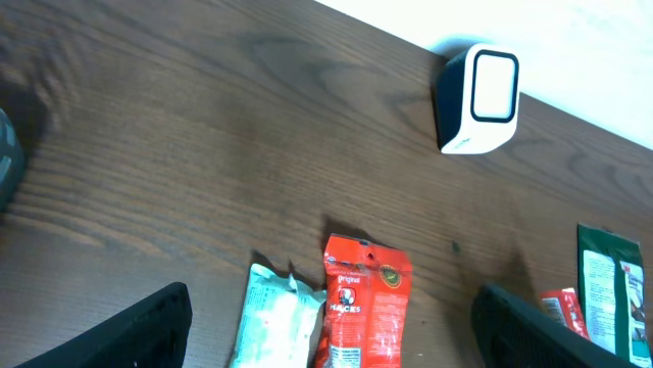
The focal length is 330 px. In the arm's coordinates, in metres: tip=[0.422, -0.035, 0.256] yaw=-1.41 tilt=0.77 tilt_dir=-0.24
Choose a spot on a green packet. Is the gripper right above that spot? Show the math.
Green packet: at (282, 301)
Spot straight below the gripper: (235, 276)
Error right in the image ≈ 0.042 m
Error up in the image ≈ -0.022 m
Image right, in the arm's axes = (cos(yaw), sin(yaw)) = (cos(-1.41), sin(-1.41)) = (0.160, -0.987)
Image up, in the arm's axes = (-sin(yaw), cos(yaw)) = (0.987, 0.160)
Move = error right × image right + error up × image up = 0.042 × (0.160, -0.987) + (-0.022) × (0.987, 0.160) = (-0.015, -0.045) m
Target = tip + move = (0.422, -0.035) + (-0.015, -0.045) = (0.407, -0.080) m
Length of the move = √((-0.015)² + (-0.045)²) = 0.047 m
Lined up (within 0.02 m)? 0.047 ≥ 0.02, so no
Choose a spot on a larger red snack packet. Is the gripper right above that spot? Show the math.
Larger red snack packet: at (368, 267)
Spot straight below the gripper: (235, 276)
Error right in the image ≈ 0.133 m
Error up in the image ≈ 0.010 m
Image right, in the arm's axes = (cos(yaw), sin(yaw)) = (cos(-1.41), sin(-1.41)) = (0.160, -0.987)
Image up, in the arm's axes = (-sin(yaw), cos(yaw)) = (0.987, 0.160)
Move = error right × image right + error up × image up = 0.133 × (0.160, -0.987) + 0.010 × (0.987, 0.160) = (0.031, -0.130) m
Target = tip + move = (0.422, -0.035) + (0.031, -0.130) = (0.453, -0.165) m
Length of the move = √(0.031² + (-0.130)²) = 0.134 m
Lined up (within 0.02 m)? 0.134 ≥ 0.02, so no
